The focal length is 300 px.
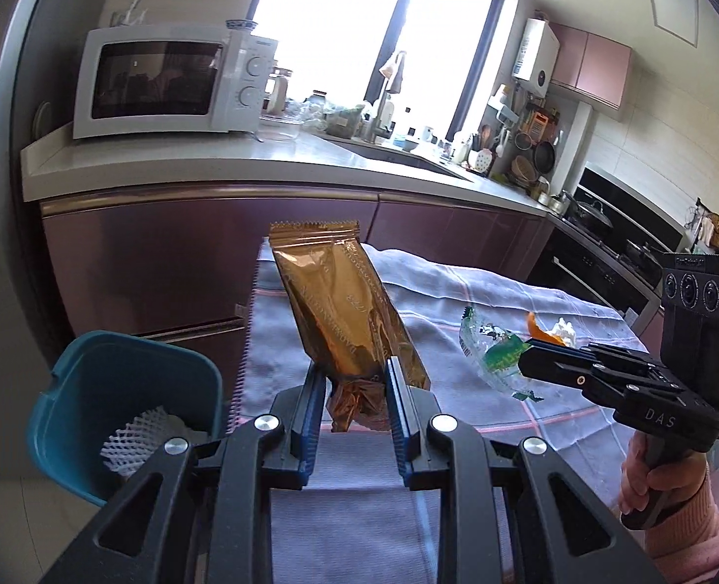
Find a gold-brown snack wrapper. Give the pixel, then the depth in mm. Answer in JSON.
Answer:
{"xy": [346, 311], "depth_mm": 122}

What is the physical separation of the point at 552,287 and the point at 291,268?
1.86m

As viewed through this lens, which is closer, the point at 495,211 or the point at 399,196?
the point at 399,196

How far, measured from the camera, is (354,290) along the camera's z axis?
130 millimetres

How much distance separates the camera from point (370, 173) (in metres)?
0.64

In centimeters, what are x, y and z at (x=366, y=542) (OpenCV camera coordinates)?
(0.6, 16.3, 14.6)

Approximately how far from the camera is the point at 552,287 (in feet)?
5.07

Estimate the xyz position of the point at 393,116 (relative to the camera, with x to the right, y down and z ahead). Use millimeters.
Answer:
(157, -786, 1185)

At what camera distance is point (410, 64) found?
1.22 m

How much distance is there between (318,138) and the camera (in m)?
0.90

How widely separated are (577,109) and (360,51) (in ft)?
5.66

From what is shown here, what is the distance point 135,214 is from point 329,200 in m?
0.39

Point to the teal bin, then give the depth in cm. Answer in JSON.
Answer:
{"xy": [120, 399], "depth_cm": 27.3}

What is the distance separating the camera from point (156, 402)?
0.30m

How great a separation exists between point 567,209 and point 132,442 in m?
2.29

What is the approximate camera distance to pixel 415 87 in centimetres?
133.6

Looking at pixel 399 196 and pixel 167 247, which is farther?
pixel 399 196

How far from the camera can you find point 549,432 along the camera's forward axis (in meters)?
0.27

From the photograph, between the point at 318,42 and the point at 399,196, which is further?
the point at 318,42
